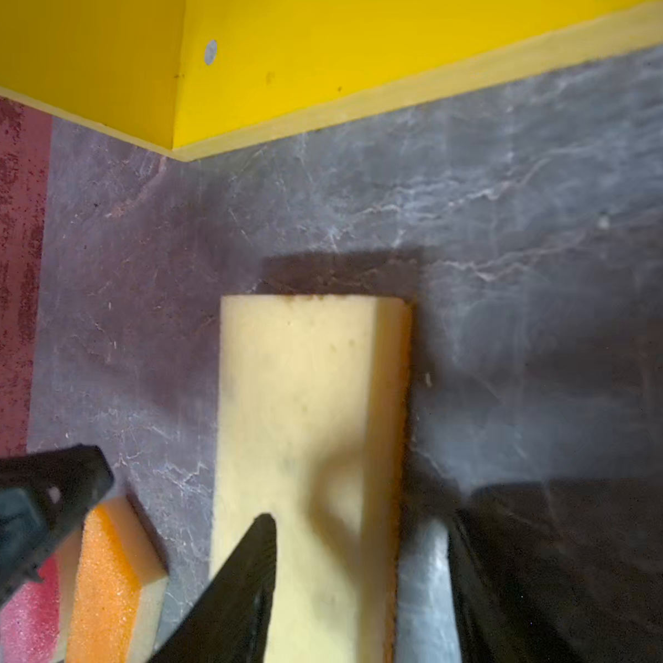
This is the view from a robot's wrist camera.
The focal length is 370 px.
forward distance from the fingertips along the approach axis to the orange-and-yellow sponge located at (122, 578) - 5.7 centimetres
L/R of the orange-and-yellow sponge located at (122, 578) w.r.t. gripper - Left
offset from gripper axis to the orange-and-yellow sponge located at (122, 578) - 12.0 centimetres to the left / 11.2 centimetres down
